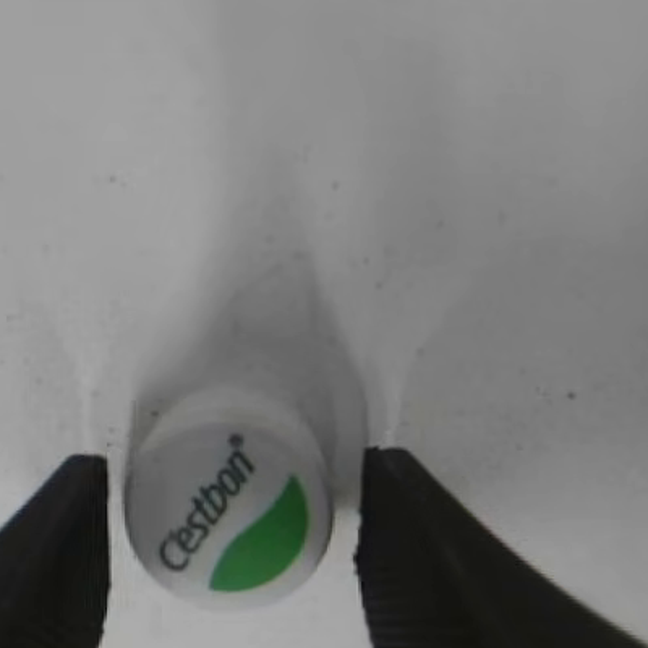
Edge to edge, how wide is the cap seen at <229, 511>? [centimetres] A rough figure will do.
Answer: 3 cm
How far into the scene is the cap seen at <229, 511>, counting from the camera? [centimetres] A rough figure will do.
Answer: 11 cm
